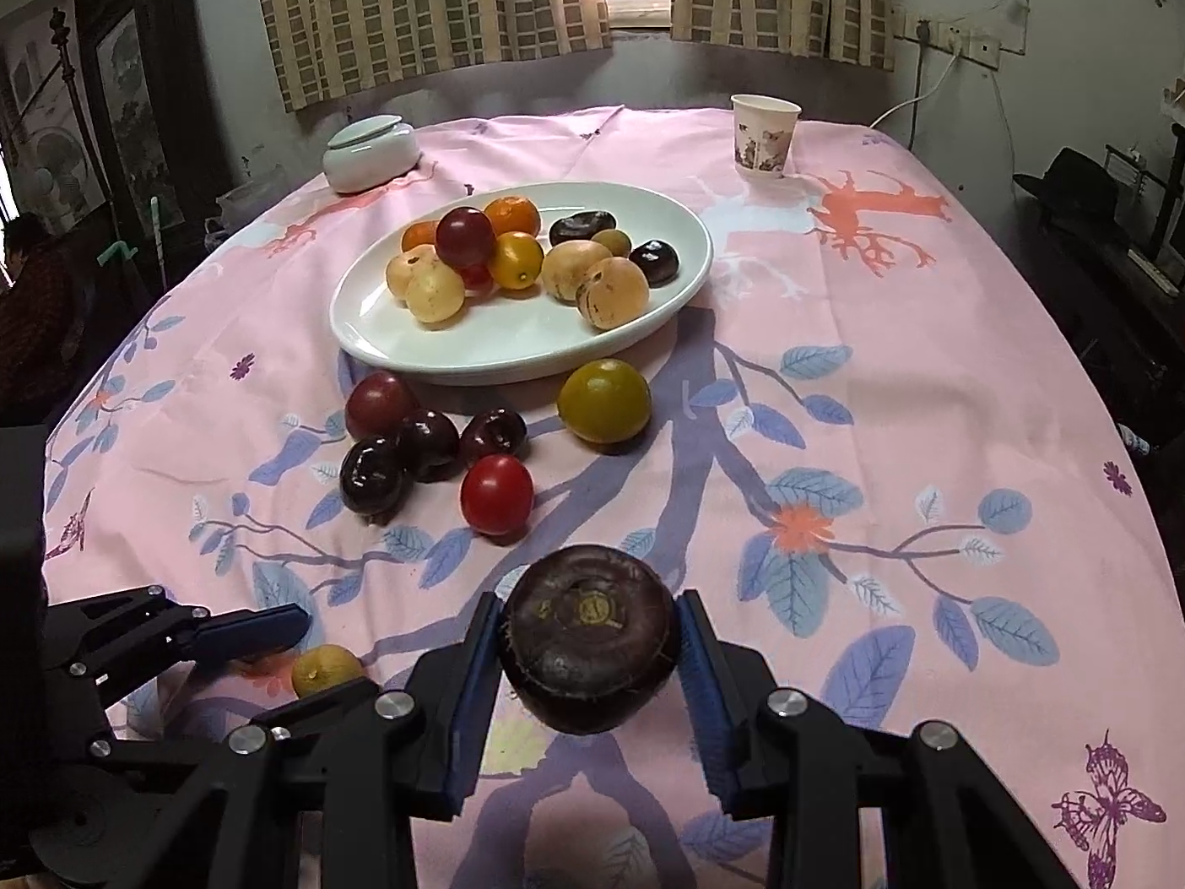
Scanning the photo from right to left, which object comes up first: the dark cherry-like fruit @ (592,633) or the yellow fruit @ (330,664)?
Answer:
The dark cherry-like fruit.
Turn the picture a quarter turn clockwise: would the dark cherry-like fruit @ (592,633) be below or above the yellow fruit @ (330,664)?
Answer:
Below.
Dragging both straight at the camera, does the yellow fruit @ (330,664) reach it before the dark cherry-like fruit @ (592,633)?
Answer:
No.
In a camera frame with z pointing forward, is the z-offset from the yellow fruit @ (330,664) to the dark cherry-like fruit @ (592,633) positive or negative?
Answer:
Negative.
